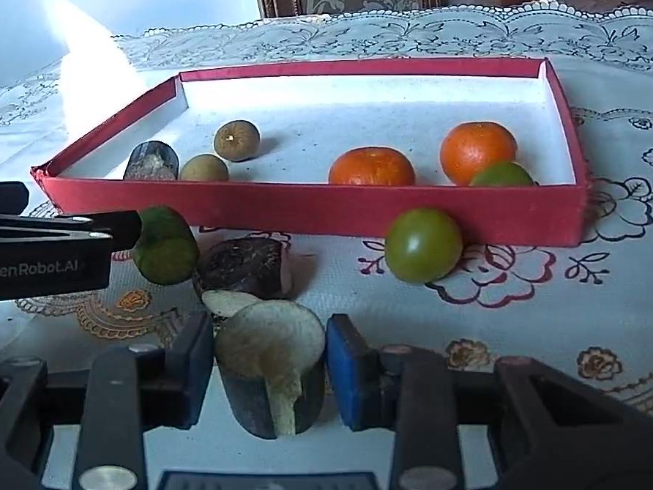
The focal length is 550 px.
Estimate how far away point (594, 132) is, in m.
0.319
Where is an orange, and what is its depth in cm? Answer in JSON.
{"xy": [473, 146], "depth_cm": 26.7}
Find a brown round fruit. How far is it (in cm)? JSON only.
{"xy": [237, 142], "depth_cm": 35.7}
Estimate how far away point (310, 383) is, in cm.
13.1
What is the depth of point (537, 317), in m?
0.197
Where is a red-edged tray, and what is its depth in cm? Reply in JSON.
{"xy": [310, 112], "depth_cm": 42.4}
